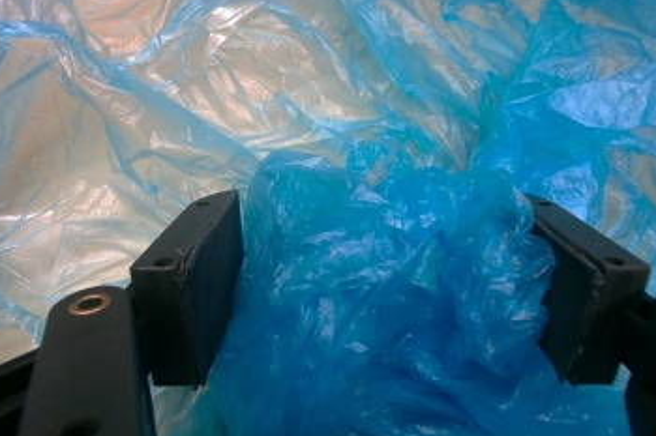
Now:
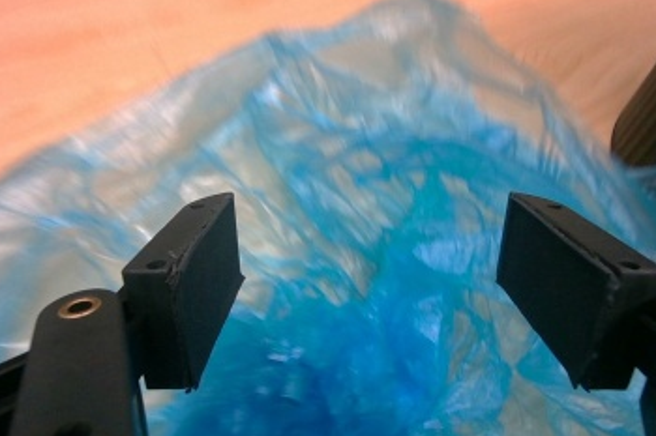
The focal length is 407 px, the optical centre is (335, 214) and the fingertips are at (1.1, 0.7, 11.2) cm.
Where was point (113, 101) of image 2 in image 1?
out of view
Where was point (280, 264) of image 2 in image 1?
[346, 126]
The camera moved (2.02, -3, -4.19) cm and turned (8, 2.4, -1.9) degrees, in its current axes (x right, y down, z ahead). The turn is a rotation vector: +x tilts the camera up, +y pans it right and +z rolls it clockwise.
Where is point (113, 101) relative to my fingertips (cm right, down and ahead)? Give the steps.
Same point in image 1: out of view, so can't triangulate
Depth by eye ≈ 22.3 cm
Right of the camera = (x - centre x) × depth / focal length = (113 - 335) × 22.3 / 407 = -12.2 cm
Down from the camera = (y - centre y) × depth / focal length = (101 - 214) × 22.3 / 407 = -6.2 cm
Offset = (right, down, depth) - fingertips = (-12.2, -6.2, 22.3) - (1.1, 0.7, 11.2) = (-13.3, -6.9, 11.1) cm
Would closing now pinch that exact spot? no
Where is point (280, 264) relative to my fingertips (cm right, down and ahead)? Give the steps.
Same point in image 1: (346, 126)
Lens distortion: small
With the camera's turn undone = (346, 126) rotated by (-8, -2.4, 1.9) degrees = (331, 184)
Parallax in y = 184 - 264 = -80 px
Pixels from centre = 184 - 214 = -30 px
Depth = (focal length × move down - pixels from centre × move ahead) / parallax = (407 × (-3) - (-30) × (-4.19)) / (-80) = (-1221 - 125.7) / (-80) = -1346.7 / (-80) = 16.8 cm
Right of the camera = (x - centre x) × depth / focal length = (280 - 335) × 16.8 / 407 = -2.3 cm
Down from the camera = (y - centre y) × depth / focal length = (264 - 214) × 16.8 / 407 = 2.1 cm
Offset = (right, down, depth) - fingertips = (-2.3, 2.1, 16.8) - (1.1, 0.7, 11.2) = (-3.4, 1.4, 5.6) cm
Would closing now pinch that exact spot? no
